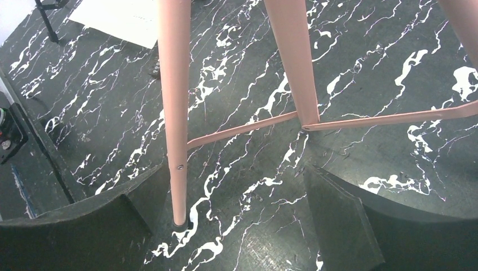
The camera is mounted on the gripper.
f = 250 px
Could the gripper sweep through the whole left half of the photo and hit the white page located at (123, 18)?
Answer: Yes
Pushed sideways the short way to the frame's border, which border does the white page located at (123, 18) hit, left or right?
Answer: Left
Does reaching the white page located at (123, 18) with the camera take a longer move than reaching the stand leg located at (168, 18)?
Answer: Yes
